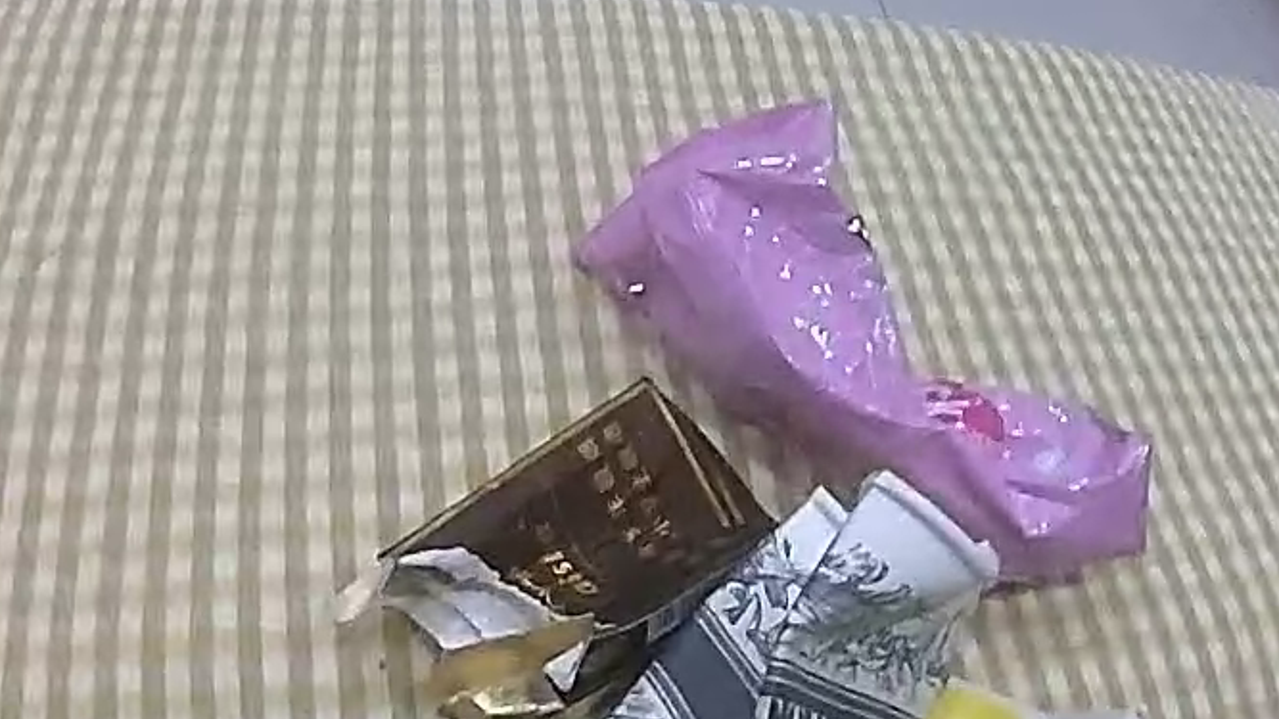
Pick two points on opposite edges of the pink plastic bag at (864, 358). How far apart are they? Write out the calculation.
Actual span ≈ 13.5 cm
Opposite edges: (666, 148), (1073, 579)
Span in pixels = √((1073 - 666)² + (579 - 148)²) = 593 px
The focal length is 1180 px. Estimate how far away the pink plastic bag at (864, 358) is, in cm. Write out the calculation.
Distance from the camera = focal length × actual span / span in pixels = 1180 × 13.5 / 593 = 26.9 cm
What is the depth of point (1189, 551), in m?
0.30
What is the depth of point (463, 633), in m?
0.21
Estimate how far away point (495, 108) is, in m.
0.32
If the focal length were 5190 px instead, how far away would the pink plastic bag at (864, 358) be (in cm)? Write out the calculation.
Distance from the camera = focal length × actual span / span in pixels = 5190 × 13.5 / 593 = 118.2 cm
